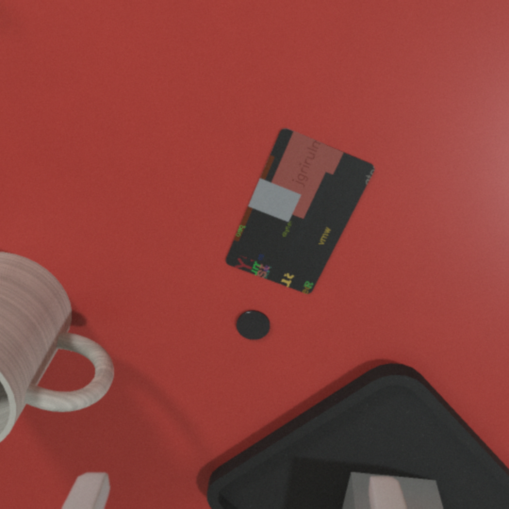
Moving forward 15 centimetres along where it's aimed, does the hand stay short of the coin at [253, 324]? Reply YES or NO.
YES
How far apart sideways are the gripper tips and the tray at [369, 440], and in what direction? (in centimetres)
Close to 6.6 centimetres right.
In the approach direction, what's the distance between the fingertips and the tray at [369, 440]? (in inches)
About 8.0 inches.
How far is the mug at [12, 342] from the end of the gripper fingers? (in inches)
That's about 7.8 inches.
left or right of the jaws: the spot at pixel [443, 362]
Right.
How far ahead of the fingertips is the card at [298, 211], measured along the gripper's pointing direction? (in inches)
That'd be 8.0 inches.
